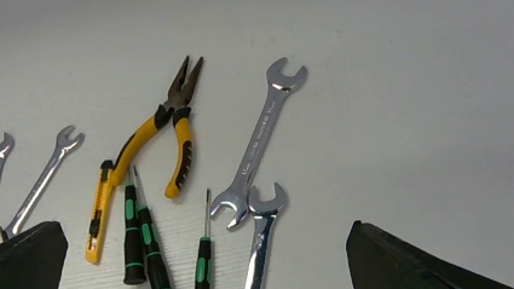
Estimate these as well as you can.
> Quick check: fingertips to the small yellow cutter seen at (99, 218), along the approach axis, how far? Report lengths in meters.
Approx. 0.173 meters
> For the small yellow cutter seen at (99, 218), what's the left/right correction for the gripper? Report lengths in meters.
Left by 0.098 meters
